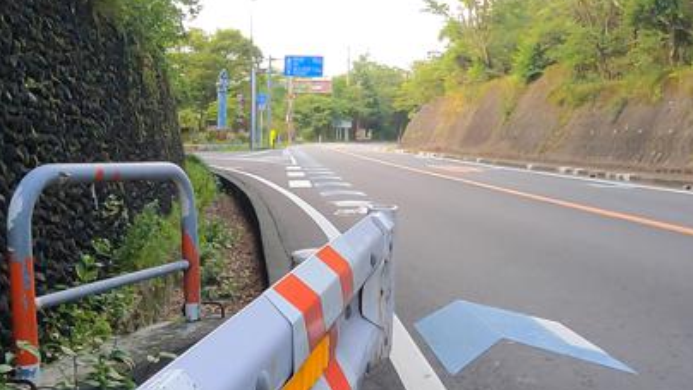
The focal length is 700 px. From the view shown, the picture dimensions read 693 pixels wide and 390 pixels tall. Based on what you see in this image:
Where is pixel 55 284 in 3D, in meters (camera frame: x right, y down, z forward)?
(-1.85, 0.57, 4.29)

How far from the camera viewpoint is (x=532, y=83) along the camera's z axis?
3208 centimetres

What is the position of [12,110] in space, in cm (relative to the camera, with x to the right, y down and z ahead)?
(-196, -50, 396)

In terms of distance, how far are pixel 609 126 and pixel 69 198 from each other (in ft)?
67.8

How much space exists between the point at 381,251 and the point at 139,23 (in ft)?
18.7

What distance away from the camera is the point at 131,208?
6360 millimetres

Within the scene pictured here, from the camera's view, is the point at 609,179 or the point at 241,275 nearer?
the point at 241,275

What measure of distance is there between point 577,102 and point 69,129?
2317cm

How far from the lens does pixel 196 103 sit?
55.2 m

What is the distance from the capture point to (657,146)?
19509 millimetres

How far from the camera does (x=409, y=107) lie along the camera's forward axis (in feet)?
210

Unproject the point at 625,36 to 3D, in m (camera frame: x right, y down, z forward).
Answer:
(8.82, -5.02, 23.80)

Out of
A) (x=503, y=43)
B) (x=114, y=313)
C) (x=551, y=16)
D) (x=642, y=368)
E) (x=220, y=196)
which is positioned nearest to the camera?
(x=642, y=368)

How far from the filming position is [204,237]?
7.79 m

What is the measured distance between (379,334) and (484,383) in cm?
100

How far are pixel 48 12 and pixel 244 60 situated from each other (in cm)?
5562

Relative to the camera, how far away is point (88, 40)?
227 inches

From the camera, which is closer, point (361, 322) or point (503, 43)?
point (361, 322)

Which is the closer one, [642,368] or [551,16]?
[642,368]

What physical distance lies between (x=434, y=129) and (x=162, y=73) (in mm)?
39611

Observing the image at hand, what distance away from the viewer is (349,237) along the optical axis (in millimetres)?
2552

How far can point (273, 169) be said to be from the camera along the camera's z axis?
74.0ft

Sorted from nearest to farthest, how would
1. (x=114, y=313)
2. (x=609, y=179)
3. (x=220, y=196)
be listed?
(x=114, y=313), (x=220, y=196), (x=609, y=179)
